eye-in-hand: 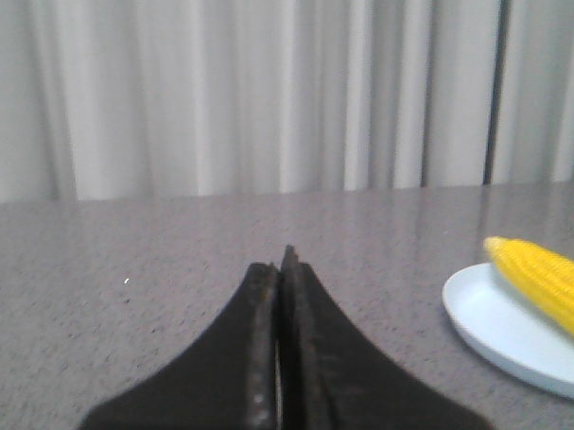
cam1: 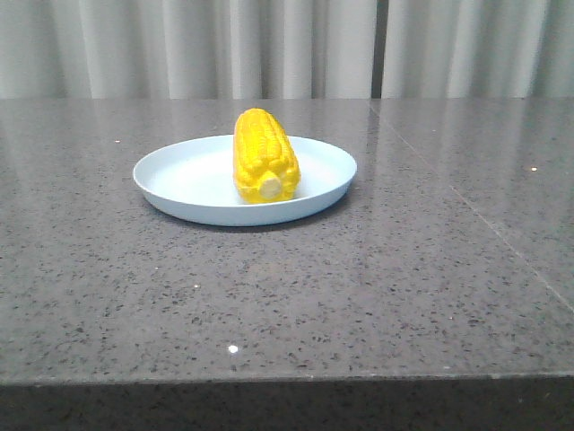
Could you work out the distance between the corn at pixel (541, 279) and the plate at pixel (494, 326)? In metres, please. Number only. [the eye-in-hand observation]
0.05
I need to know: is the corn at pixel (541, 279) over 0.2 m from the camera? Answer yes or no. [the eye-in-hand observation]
yes
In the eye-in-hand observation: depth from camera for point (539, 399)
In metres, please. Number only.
0.31
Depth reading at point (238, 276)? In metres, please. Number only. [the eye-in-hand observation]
0.47
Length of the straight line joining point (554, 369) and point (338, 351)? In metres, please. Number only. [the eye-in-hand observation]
0.33
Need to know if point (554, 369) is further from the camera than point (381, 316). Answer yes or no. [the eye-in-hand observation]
no
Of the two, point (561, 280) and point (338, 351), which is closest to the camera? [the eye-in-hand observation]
point (338, 351)
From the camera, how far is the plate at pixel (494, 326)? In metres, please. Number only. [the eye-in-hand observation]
0.39
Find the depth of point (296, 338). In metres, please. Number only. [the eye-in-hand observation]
0.09
